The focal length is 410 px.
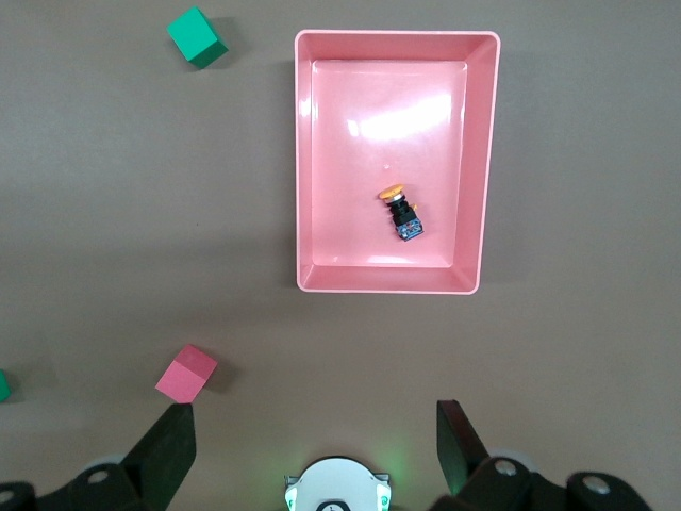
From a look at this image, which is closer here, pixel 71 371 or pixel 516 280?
pixel 516 280

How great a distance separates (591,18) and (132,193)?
0.70 m

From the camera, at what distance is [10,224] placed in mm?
642

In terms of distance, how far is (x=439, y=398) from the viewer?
69.3cm

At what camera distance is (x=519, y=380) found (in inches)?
26.80

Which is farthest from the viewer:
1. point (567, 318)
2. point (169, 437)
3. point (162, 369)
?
point (162, 369)

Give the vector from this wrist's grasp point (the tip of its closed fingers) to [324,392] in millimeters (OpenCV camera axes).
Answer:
(-21, 169, 533)

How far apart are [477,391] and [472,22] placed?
56.2 cm

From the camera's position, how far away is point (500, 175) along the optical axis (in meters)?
0.60

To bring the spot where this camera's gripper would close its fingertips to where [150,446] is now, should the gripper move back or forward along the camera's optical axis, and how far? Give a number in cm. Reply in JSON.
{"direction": "back", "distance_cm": 4.6}

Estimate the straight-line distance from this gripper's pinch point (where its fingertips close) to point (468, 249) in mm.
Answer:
463

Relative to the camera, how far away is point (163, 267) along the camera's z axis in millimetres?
653

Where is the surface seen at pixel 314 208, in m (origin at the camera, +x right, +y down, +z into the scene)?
(-0.043, -0.074, 0.622)

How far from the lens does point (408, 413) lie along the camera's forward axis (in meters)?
0.70

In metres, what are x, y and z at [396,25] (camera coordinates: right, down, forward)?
(0.073, -0.319, 0.561)

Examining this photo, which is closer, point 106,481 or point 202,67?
point 106,481

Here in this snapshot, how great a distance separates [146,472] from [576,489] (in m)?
0.11

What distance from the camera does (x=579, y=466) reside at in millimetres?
717

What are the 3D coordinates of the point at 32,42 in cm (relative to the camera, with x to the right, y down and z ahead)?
(-43.9, -30.4, 57.8)

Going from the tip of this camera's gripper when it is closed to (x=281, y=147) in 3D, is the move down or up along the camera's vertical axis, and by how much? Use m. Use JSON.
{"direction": "up", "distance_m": 0.221}

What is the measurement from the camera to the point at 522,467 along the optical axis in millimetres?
104

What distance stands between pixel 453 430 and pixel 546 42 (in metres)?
0.61

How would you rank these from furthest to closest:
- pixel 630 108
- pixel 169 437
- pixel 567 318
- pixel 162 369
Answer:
pixel 162 369
pixel 567 318
pixel 630 108
pixel 169 437

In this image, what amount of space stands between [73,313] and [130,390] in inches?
6.31

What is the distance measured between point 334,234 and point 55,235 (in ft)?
1.45

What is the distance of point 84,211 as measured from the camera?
63.4 centimetres
